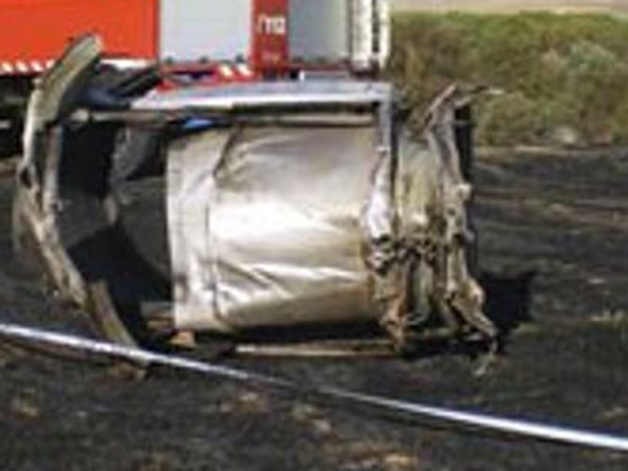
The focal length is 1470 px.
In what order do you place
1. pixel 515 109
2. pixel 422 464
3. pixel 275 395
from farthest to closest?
pixel 515 109
pixel 275 395
pixel 422 464

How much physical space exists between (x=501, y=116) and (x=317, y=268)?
21.5 metres

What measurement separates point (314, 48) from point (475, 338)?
33.3 feet

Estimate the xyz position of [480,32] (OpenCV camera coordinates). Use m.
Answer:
(4.64, -5.65, 41.08)

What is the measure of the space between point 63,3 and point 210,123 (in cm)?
1015

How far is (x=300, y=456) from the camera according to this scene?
5.81 meters

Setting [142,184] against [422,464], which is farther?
[142,184]

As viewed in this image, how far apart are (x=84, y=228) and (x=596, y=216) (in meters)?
6.57

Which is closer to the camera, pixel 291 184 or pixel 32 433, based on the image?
pixel 32 433

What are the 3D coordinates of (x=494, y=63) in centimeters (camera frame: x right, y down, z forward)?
(448, -427, 3661)

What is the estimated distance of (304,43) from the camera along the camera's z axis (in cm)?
1705

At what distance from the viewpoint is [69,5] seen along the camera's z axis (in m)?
17.2

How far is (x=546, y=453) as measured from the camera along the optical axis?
5877mm

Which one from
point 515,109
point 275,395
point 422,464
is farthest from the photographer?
point 515,109

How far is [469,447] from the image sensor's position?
5939 mm

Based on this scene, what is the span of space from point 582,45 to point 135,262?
32620mm

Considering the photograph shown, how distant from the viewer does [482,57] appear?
120 feet

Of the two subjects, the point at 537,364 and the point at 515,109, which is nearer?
the point at 537,364

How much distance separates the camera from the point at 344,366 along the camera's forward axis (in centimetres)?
737

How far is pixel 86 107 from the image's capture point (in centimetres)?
785

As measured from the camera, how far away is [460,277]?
22.9ft

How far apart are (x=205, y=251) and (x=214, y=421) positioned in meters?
1.29

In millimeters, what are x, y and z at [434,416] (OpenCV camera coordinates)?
(518, 777, 6375)
